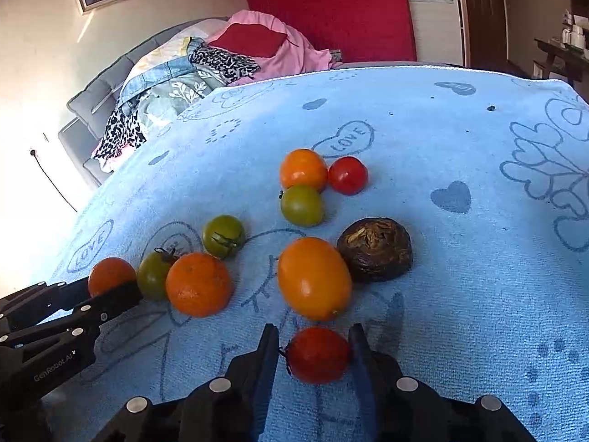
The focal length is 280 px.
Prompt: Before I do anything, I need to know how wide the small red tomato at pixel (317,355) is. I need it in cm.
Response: 2.7

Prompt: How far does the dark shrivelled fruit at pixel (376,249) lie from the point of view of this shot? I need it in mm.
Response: 139

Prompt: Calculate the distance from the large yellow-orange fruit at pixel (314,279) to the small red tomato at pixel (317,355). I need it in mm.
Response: 35

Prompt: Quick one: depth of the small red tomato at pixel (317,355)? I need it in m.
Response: 0.108

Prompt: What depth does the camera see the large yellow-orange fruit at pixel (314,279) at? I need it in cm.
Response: 12.7

